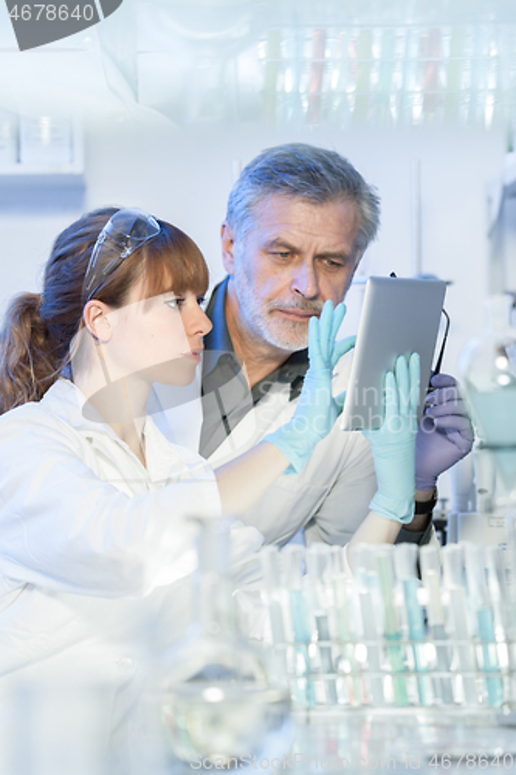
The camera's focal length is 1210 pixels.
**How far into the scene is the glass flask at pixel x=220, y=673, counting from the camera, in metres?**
Approx. 1.132 metres.

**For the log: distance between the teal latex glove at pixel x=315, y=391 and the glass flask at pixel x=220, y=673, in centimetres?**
Approx. 45.2 centimetres.

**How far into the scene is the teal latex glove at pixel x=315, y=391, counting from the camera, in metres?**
Approx. 1.484 metres.

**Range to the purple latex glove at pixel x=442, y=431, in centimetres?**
Approx. 157.7 centimetres.

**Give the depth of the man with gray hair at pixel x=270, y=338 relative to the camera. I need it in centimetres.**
Approx. 165.0 centimetres.

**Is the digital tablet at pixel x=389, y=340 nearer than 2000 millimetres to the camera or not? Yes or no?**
Yes.

